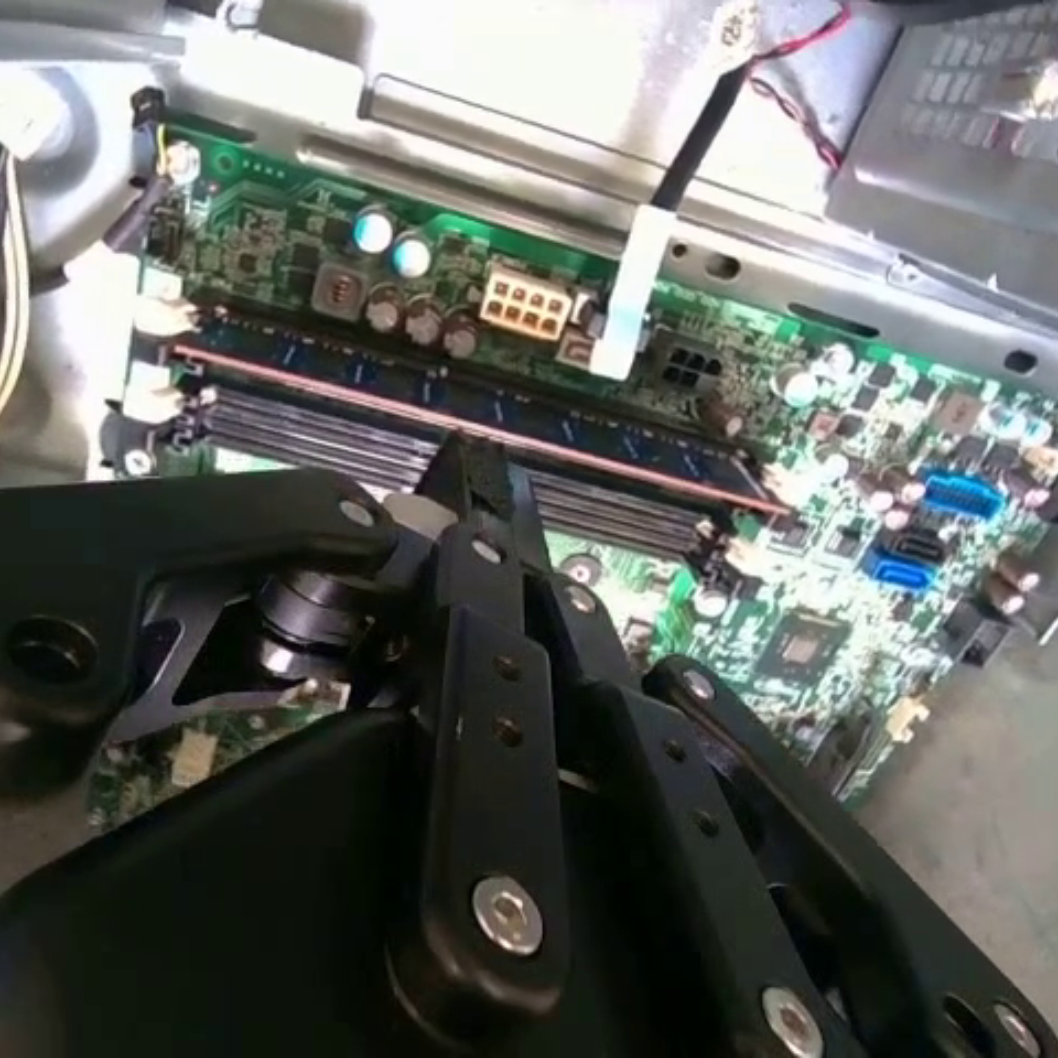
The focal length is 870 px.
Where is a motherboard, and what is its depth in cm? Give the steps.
Position in the image: (810, 508)
Opposite edges: (144, 277), (1049, 632)
Span in the image = √((1049 − 144)² + (632 − 277)²) = 972 px
Physical span ≈ 24.7 cm
Distance = focal length × physical span ÷ span in the image = 870 × 24.7 ÷ 972 = 22.1 cm
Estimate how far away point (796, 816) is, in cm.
9.9
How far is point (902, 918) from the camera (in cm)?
8.7
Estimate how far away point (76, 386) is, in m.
0.220
